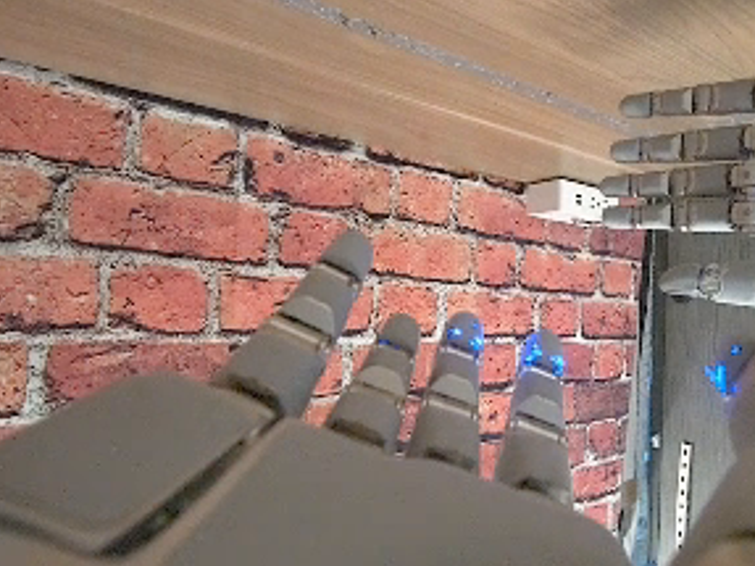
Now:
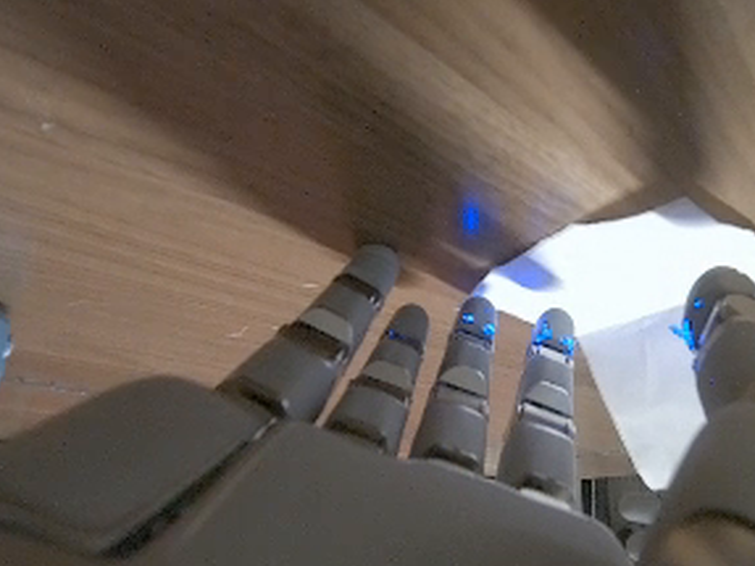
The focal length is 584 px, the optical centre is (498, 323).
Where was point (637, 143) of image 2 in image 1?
out of view
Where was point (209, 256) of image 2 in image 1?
out of view
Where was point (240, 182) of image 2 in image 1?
out of view
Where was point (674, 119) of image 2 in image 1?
out of view
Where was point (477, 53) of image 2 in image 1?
out of view
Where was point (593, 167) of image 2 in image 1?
out of view
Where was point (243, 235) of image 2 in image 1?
out of view
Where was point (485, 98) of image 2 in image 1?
out of view
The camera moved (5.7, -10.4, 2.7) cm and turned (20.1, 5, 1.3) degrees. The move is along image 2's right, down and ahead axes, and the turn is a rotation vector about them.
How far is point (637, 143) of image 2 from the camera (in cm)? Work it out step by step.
Match in image 1: out of view, so can't triangulate
Depth by eye ≈ 13.7 cm
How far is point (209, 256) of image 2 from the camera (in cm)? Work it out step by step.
Match in image 1: out of view, so can't triangulate
Depth by eye ≈ 18.7 cm
